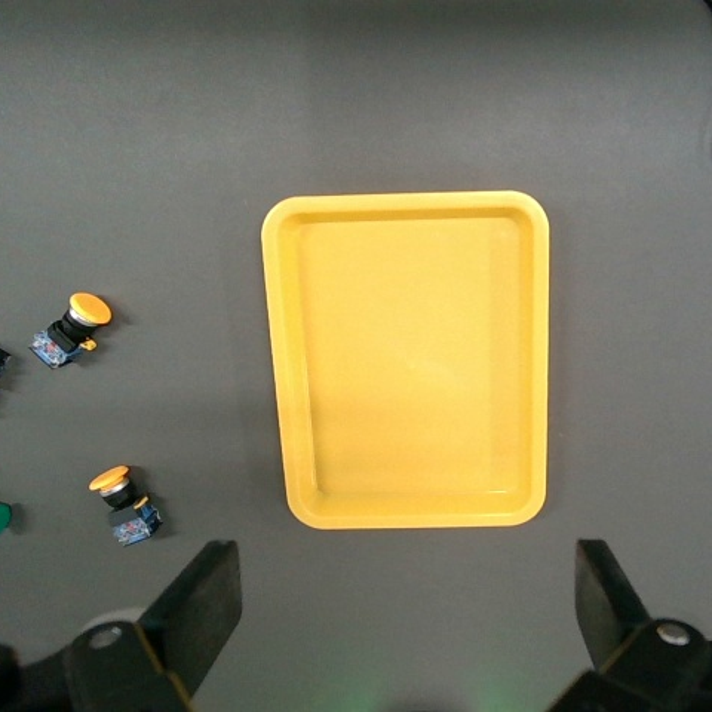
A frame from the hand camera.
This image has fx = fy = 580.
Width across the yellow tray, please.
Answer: 26.7 centimetres
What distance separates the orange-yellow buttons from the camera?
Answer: 56.4 centimetres
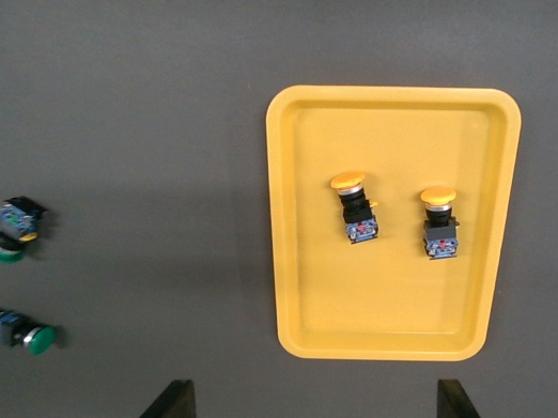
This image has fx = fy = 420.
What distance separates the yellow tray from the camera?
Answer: 51.9 centimetres
